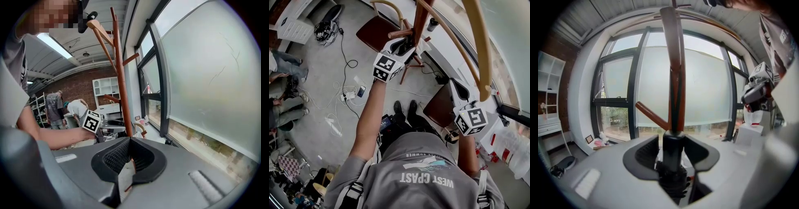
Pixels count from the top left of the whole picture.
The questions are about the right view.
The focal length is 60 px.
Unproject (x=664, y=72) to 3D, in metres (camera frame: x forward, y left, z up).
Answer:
(0.825, 0.071, 0.459)

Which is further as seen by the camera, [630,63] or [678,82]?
[630,63]

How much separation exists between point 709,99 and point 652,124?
96.2 cm

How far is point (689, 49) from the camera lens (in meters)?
0.831

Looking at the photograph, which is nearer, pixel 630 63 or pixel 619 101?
pixel 619 101

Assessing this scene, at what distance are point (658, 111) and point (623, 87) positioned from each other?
0.739 meters

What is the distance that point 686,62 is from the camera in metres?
0.836

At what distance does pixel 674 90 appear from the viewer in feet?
0.382

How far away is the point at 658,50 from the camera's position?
804mm

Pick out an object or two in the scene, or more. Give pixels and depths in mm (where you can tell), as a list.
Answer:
- large window (701, 82)
- pole (674, 61): 102 mm
- black folded umbrella (672, 163)
- slanted peg (652, 116)

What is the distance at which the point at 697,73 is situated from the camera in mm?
855

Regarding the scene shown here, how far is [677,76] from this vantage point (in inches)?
4.46

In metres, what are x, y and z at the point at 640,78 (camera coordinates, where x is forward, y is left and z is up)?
(0.807, 0.426, 0.368)

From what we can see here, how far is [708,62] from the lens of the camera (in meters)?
0.862

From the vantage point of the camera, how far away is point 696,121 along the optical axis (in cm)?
87.5

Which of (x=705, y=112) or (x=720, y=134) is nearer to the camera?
(x=705, y=112)

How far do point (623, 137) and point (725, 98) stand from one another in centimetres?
199.8

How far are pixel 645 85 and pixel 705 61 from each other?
1.084m
